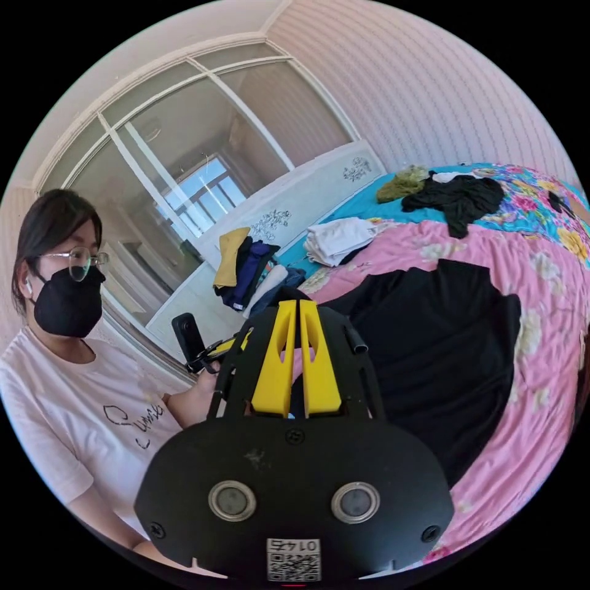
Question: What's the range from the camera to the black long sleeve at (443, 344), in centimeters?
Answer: It's 31.5 centimeters away.

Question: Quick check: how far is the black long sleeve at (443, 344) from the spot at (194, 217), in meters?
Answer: Close to 1.656 meters.

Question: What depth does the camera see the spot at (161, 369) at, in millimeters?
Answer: The depth is 1307 millimeters.

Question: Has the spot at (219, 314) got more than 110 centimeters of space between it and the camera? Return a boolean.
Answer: true

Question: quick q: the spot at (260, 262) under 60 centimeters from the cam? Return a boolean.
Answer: false

